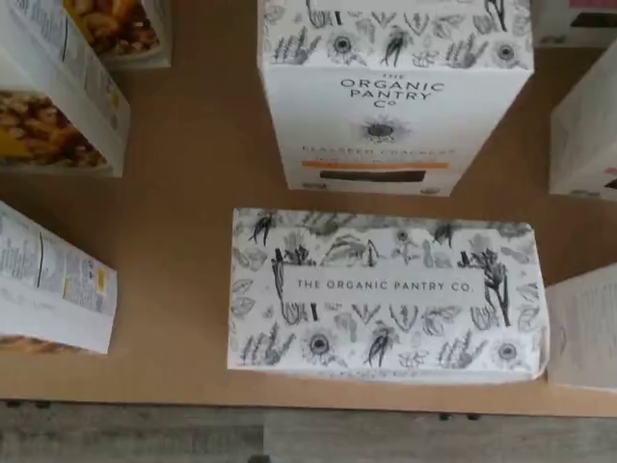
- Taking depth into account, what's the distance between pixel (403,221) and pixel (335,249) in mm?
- 29 millimeters
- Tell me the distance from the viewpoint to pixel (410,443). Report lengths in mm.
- 456 millimeters
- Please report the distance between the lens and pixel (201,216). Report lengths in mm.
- 423 millimeters
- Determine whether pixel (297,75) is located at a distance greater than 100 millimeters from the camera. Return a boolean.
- true
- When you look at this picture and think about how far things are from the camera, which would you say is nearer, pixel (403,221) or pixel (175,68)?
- pixel (403,221)
